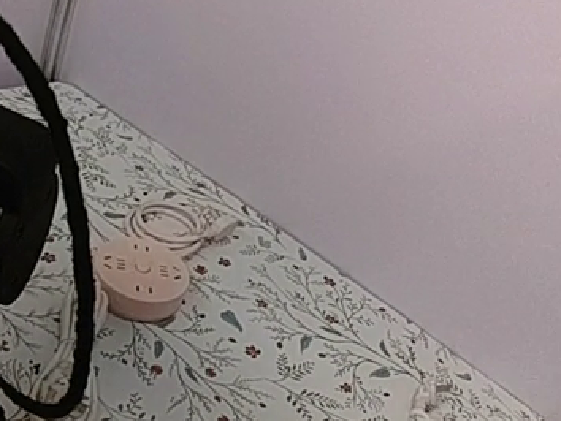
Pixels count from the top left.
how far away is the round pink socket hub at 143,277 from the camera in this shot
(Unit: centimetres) The depth is 52.4 centimetres.
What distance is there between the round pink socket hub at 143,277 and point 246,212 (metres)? Somewhere around 0.268 metres.
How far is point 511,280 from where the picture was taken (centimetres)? Approximately 61.7 centimetres.
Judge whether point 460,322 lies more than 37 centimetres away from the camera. Yes.
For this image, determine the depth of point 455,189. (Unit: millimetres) Maybe 627 millimetres.
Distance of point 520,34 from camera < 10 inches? No.
